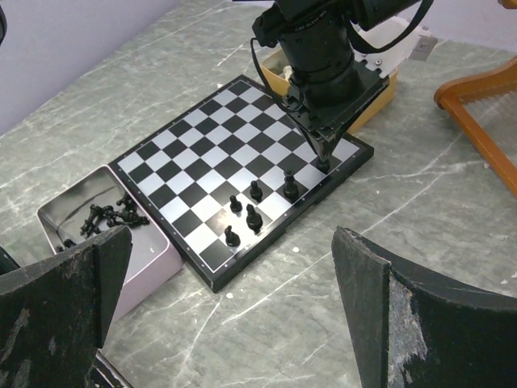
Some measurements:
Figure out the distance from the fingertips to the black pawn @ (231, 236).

26.8 centimeters

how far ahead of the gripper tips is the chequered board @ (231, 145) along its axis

30.8 centimeters

